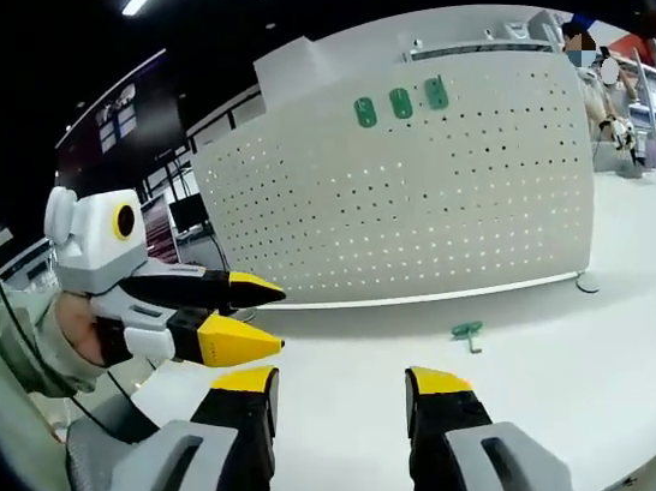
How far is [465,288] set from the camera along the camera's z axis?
372 millimetres

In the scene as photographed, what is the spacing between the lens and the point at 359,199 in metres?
0.375

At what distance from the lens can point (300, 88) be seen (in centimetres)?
243.4

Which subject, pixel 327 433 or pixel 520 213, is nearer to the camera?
pixel 327 433

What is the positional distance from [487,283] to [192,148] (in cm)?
511.0

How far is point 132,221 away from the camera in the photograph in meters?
0.149

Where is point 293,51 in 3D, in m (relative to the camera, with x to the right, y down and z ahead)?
(-0.415, -2.234, 2.271)

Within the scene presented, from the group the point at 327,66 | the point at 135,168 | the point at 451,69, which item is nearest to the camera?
the point at 451,69

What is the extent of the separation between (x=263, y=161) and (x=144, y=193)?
59.6 centimetres

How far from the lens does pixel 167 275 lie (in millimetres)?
175

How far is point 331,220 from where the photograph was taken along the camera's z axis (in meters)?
0.406

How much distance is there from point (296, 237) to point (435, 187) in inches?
9.64

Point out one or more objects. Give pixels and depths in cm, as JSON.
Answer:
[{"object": "mounting plate", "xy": [419, 184], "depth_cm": 33.5}, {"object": "hook assembly", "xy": [466, 334], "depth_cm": 29.6}]

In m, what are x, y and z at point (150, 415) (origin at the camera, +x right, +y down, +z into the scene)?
(-0.311, 0.291, 0.283)

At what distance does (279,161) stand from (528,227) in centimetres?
40.7

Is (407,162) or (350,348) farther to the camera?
(350,348)

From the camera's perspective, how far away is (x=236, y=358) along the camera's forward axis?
0.129 metres

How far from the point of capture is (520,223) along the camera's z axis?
298 mm
